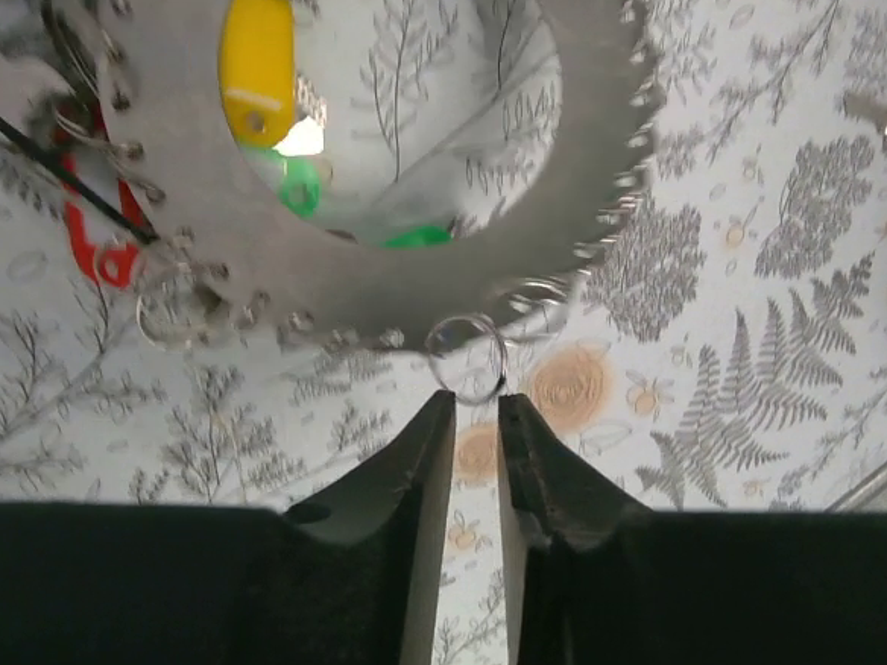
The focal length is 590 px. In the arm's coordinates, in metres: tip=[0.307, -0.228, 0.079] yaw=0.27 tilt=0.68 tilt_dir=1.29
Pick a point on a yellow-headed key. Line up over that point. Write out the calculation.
Yellow-headed key: pixel (258, 34)
Going straight down, the gripper lands at: (400, 330)
Error right in the image ≈ -0.039 m
Error up in the image ≈ 0.089 m
Image right, in the arm's axes = (cos(yaw), sin(yaw)) = (cos(0.27), sin(0.27)) = (0.964, 0.267)
Image up, in the arm's axes = (-sin(yaw), cos(yaw)) = (-0.267, 0.964)
Move = error right × image right + error up × image up = -0.039 × (0.964, 0.267) + 0.089 × (-0.267, 0.964) = (-0.061, 0.075) m
New position = tip + move = (0.307, -0.228) + (-0.061, 0.075) = (0.246, -0.153) m
Length of the move = √((-0.061)² + 0.075²) = 0.097 m
Lined up to begin with (within 0.02 m)? 0.097 ≥ 0.02, so no
